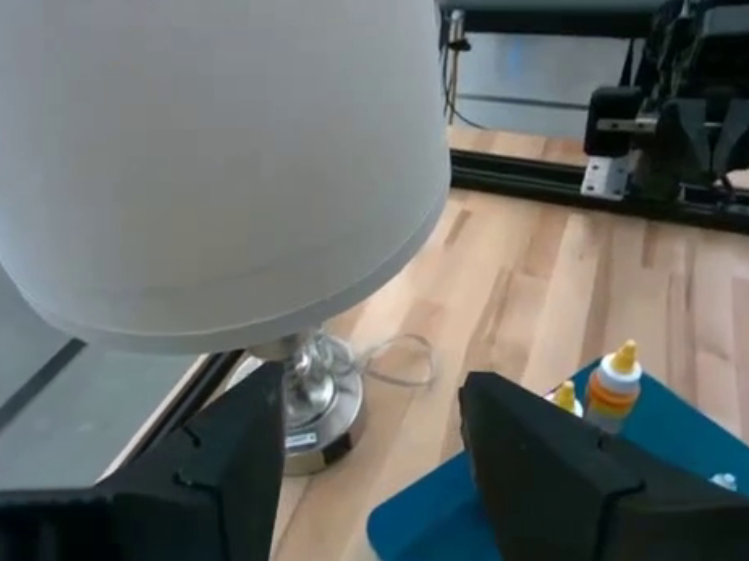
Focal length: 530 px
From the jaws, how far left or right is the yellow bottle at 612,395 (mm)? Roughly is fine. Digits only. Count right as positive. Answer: +237
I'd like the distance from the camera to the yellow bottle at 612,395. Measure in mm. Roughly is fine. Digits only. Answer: 461
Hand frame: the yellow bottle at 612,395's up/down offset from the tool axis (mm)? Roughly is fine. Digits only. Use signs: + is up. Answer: -184
